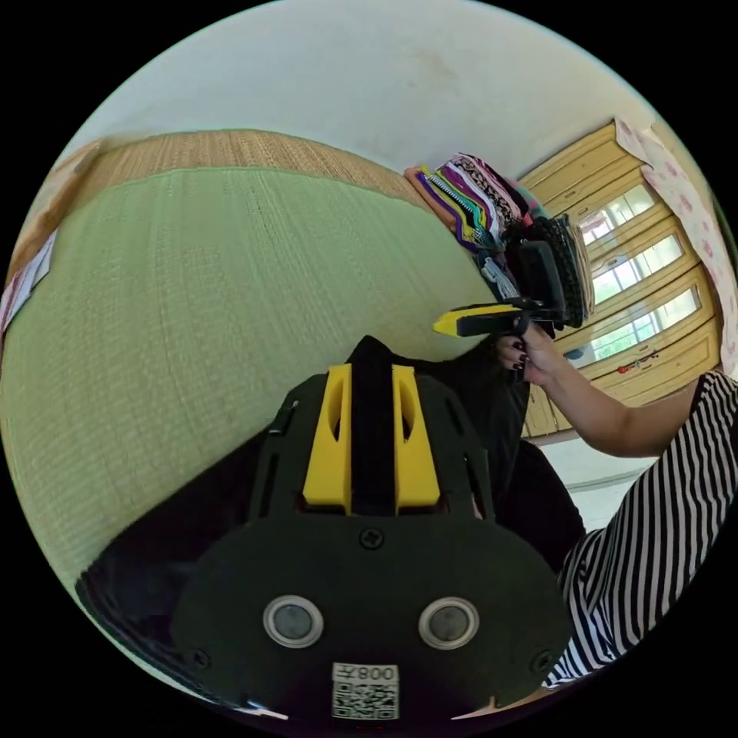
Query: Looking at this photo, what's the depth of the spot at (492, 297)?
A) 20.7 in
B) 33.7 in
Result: B) 33.7 in
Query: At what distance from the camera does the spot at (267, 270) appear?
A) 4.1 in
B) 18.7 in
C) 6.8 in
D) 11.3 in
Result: D) 11.3 in
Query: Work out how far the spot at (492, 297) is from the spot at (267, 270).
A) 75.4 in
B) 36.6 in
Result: B) 36.6 in
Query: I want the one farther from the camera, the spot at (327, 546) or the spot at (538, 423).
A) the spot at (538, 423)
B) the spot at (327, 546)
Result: A) the spot at (538, 423)
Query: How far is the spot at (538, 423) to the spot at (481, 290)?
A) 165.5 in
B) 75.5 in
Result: B) 75.5 in
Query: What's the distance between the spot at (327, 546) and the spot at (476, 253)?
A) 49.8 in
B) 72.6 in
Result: A) 49.8 in
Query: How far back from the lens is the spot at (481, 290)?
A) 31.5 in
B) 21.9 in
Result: A) 31.5 in
